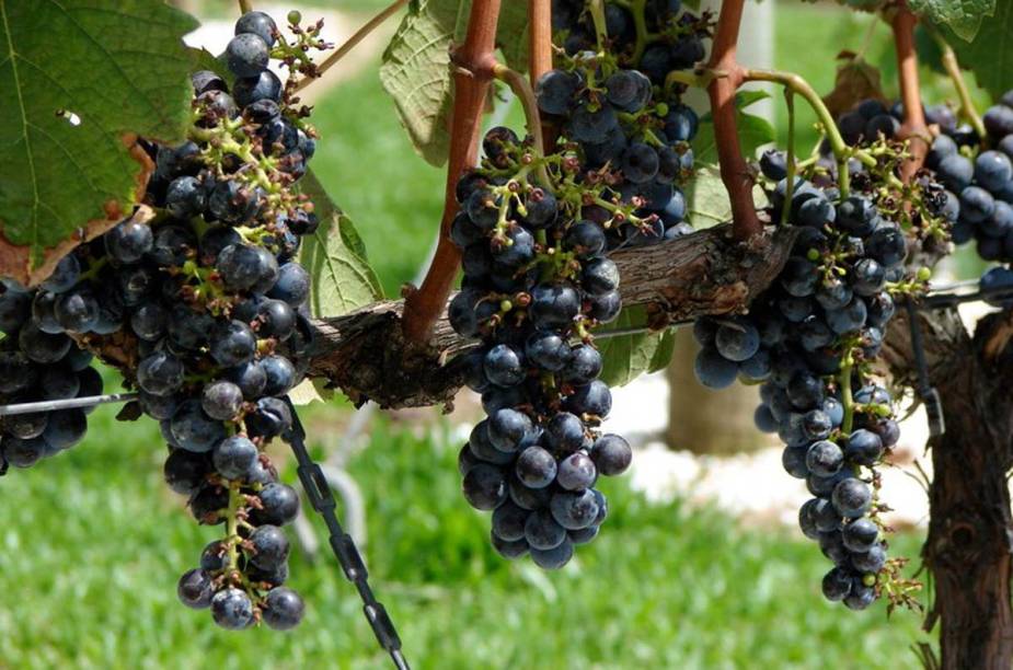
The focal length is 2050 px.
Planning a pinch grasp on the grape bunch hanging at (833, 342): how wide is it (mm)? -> 66 millimeters
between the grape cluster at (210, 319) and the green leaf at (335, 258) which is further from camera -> The green leaf
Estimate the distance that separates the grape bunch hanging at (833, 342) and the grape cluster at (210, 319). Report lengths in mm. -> 229 millimeters
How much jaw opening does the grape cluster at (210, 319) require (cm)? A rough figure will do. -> 9 centimeters
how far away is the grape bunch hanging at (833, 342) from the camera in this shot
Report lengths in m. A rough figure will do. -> 0.71 meters
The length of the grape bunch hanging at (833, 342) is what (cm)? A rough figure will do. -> 17 centimeters
